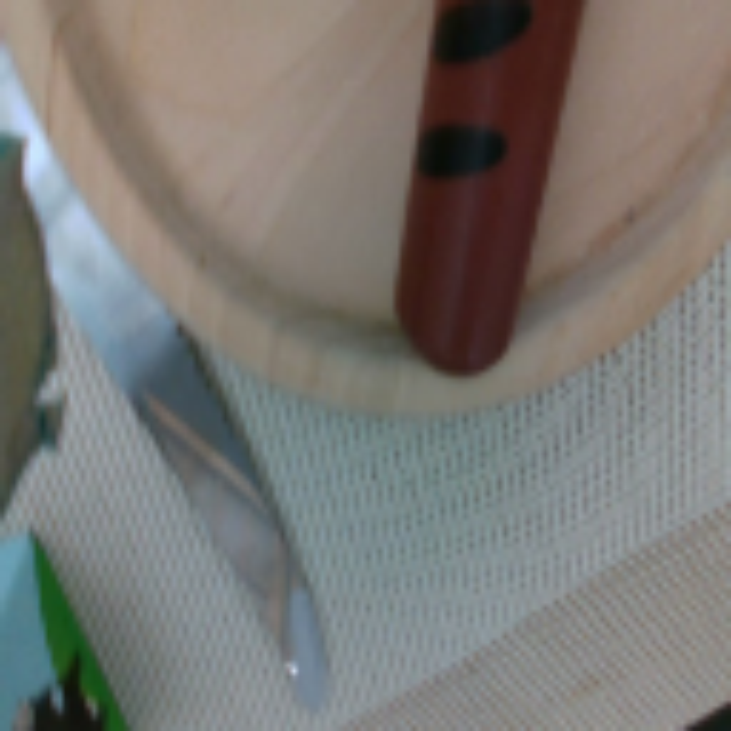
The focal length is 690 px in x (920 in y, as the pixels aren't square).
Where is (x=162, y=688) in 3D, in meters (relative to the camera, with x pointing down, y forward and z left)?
(0.060, 0.177, 0.051)

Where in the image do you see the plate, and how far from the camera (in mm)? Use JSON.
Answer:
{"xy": [202, 174], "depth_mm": 119}

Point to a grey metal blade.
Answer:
[231,516]

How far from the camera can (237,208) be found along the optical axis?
12.0 centimetres

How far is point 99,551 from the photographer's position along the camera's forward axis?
163 millimetres

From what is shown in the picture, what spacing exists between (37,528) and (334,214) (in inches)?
3.63

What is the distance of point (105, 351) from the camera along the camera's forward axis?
0.144 m

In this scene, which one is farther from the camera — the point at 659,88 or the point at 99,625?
the point at 99,625

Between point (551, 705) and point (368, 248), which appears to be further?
point (551, 705)

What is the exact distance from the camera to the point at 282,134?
0.385 ft

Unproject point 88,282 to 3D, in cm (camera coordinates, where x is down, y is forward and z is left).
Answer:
(-1.3, 13.8, 5.4)

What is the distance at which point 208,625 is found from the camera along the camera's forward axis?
0.171m

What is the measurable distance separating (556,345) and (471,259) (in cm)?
2.3

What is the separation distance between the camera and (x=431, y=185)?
0.106 m

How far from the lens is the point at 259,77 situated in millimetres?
115

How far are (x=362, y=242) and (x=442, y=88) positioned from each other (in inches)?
1.05

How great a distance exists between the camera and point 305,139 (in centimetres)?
11.8

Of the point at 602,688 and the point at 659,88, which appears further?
the point at 602,688

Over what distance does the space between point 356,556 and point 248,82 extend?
0.281 ft
